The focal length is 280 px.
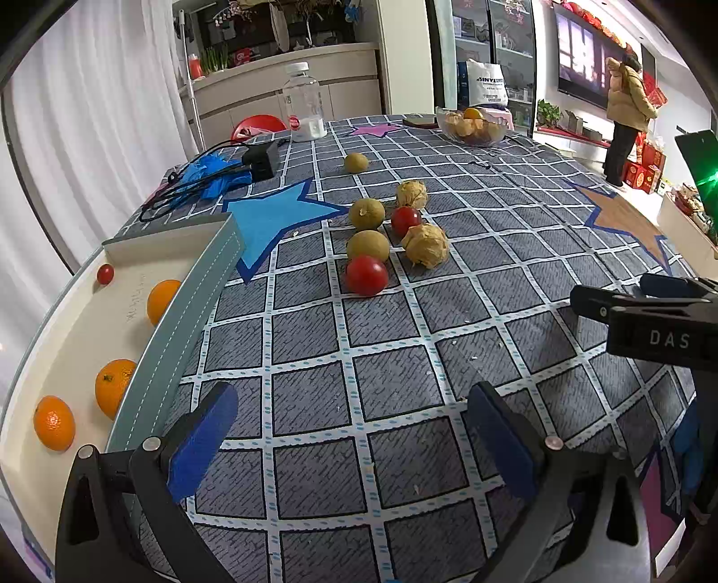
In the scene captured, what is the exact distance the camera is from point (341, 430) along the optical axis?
0.111m

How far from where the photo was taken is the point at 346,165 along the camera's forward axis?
28.8 centimetres

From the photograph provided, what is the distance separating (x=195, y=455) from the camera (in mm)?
67

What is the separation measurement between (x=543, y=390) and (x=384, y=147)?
0.378 metres

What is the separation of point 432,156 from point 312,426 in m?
0.344

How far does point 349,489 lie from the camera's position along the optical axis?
0.094 meters

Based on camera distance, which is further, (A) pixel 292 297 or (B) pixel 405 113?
(B) pixel 405 113

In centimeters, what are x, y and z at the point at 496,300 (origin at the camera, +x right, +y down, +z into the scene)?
(8.5, -0.4, 14.8)

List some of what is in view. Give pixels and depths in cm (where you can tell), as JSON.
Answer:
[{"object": "blue star", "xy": [278, 215], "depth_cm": 24.5}, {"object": "tray", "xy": [193, 296], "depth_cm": 15.0}, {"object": "small tomato", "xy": [106, 274]}]

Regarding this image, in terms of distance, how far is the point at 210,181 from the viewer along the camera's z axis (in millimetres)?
306

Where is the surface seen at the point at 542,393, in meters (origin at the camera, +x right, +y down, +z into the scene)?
(0.093, 0.042, 0.107)

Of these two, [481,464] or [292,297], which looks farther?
[292,297]

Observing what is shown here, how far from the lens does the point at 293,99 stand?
38.1cm

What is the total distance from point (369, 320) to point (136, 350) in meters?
0.163

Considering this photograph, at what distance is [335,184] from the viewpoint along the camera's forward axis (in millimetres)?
277

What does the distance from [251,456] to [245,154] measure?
0.341 meters

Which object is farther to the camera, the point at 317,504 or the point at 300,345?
the point at 300,345

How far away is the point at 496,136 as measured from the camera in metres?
0.331
